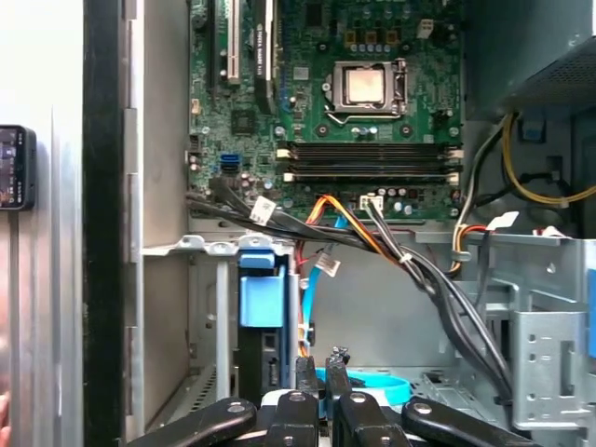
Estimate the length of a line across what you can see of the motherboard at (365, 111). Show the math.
Real span ≈ 24.2 cm
Edge pixels: (190, 111), (460, 111)
Apparent span = 460 - 190 = 270 px
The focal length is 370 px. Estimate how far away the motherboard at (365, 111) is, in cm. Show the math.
Depth = focal length * real span / apparent span = 370 * 24.2 / 270 = 33.2 cm
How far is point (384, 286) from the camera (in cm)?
34.9
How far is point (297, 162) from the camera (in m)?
0.322
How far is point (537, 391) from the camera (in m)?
0.185
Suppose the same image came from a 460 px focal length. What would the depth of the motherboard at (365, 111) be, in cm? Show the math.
Depth = focal length * real span / apparent span = 460 * 24.2 / 270 = 41.2 cm
